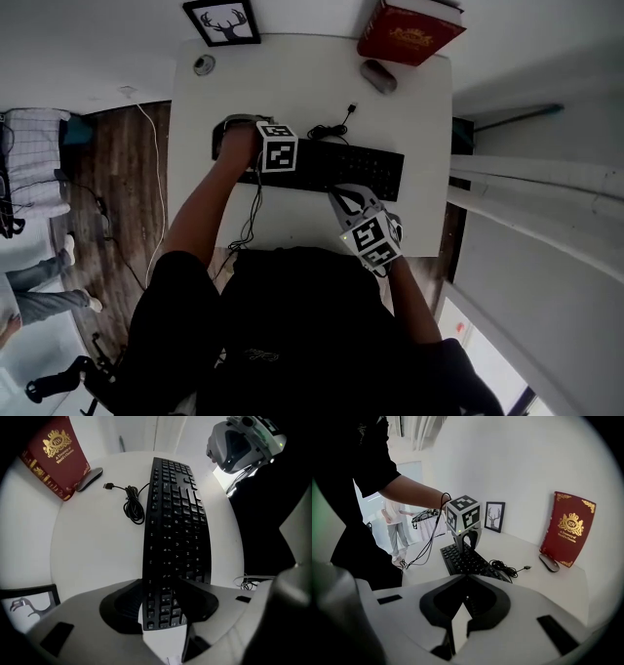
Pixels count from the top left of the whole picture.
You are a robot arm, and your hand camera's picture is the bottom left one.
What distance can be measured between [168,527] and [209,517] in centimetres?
13.1

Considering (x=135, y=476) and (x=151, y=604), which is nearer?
(x=151, y=604)

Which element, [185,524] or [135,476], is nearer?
[185,524]

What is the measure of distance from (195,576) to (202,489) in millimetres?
251

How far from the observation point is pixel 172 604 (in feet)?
0.307

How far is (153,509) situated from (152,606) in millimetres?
158

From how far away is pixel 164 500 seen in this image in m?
0.127

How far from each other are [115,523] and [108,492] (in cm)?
9.6

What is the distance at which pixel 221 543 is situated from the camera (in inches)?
5.91

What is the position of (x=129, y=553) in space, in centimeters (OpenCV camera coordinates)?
(-4.8, 2.1, 12.4)

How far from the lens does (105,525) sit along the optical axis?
0.128m

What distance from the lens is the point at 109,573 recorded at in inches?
4.42

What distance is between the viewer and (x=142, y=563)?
123 mm

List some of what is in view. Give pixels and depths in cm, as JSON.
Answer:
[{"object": "keyboard", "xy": [175, 528], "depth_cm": 12.0}]

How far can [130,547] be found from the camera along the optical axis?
0.413 ft

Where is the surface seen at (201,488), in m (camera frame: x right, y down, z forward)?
(0.144, -0.169, 0.184)

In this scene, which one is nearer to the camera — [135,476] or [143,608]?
[143,608]

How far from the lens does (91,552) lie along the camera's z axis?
0.377ft
